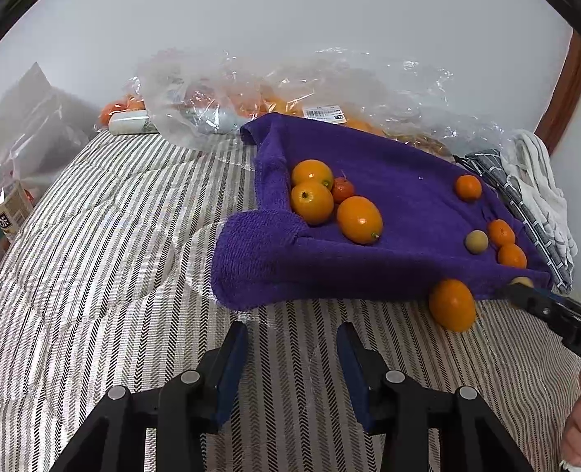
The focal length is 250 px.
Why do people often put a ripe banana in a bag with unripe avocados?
The banana gives off ethylene gas, which helps the avocados ripen faster.
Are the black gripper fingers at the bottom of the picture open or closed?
Open, with a gap between
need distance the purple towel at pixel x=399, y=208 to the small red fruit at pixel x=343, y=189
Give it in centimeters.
7.1 centimeters
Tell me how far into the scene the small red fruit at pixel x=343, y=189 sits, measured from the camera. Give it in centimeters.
20.4 centimeters
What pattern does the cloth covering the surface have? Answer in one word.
Striped
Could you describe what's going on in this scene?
Several round fruits, mostly orange, rest on a purple cloth with raised edges, laid on a striped cover. Black gripper fingers reach in from the bottom, while another gripper at the right edge is near a small round fruit. Clear plastic bags with more orange items are at the back.
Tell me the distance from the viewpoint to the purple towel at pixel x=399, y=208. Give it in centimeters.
23.4 centimeters
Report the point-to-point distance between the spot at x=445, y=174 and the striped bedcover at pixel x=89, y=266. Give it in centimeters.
41.7 centimeters
